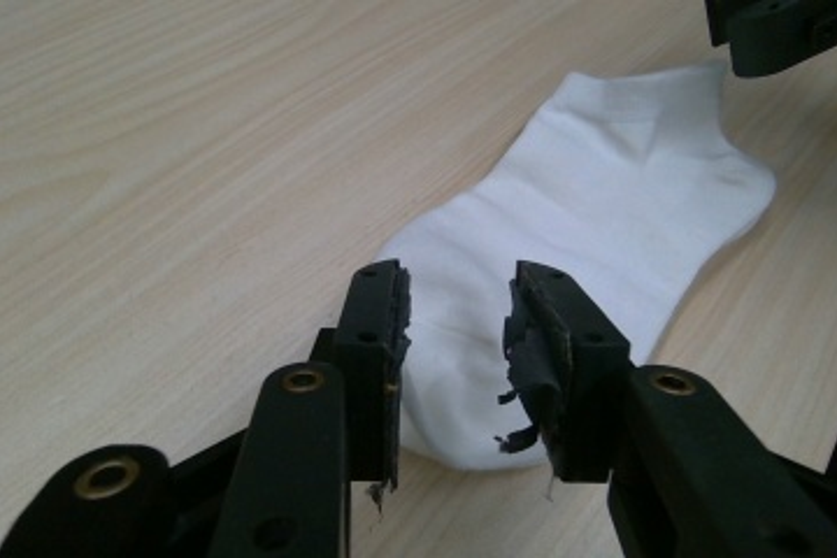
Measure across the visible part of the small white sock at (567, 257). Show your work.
True size ≈ 8.2 cm
Endpoints: (488, 177), (653, 345)
Size in pixels = √((653 - 488)² + (345 - 177)²) = 235 px
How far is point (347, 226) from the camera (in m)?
0.18
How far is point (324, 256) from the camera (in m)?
0.17
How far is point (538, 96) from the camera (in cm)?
22.9
